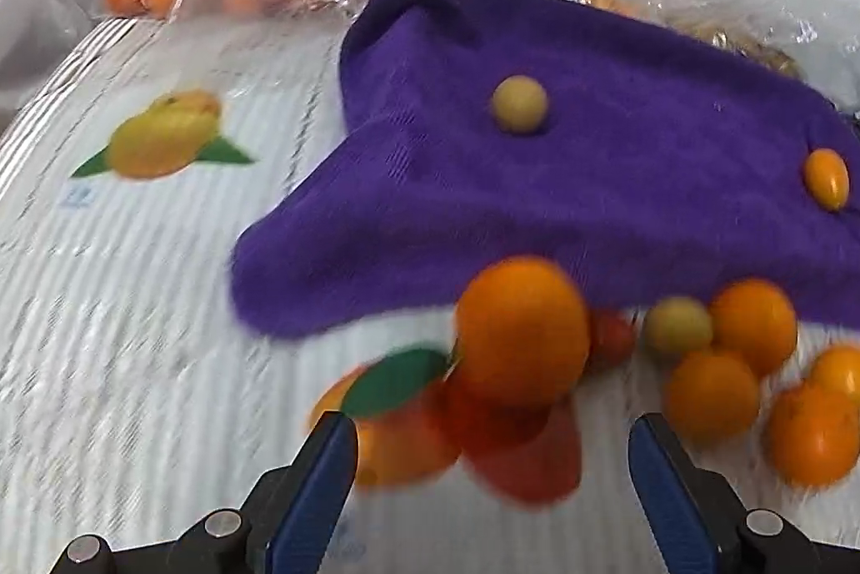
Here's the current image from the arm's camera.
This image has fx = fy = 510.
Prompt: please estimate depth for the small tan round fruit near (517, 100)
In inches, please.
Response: 9 inches

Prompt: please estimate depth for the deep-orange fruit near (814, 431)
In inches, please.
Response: 6 inches

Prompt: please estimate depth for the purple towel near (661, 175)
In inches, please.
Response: 10 inches

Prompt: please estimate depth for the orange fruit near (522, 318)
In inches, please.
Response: 5 inches

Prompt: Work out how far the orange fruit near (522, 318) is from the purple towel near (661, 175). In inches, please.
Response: 6 inches

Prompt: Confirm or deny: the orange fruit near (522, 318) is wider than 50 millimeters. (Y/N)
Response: N

